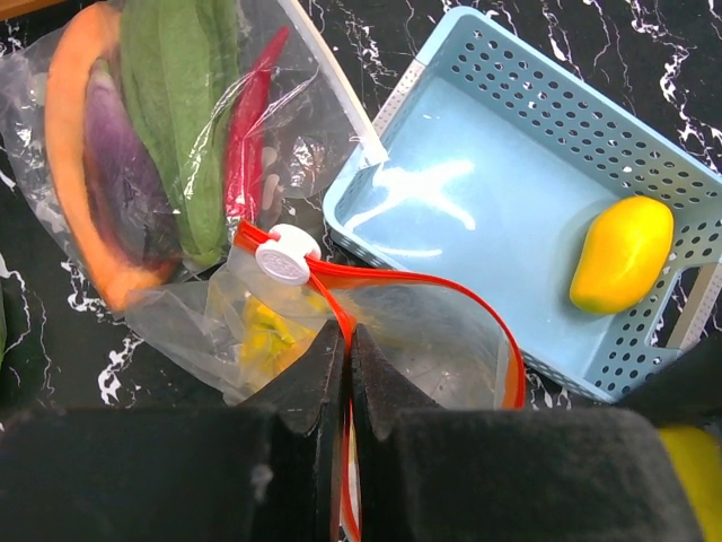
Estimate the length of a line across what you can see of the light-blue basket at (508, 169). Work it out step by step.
True size ~ 29.6 cm
Edge pixels: (381, 110), (707, 319)
Size in pixels = sqrt((707 - 381)**2 + (319 - 110)**2) = 387 px
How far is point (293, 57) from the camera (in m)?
0.345
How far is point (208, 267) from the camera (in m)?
0.345
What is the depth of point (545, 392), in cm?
40.0
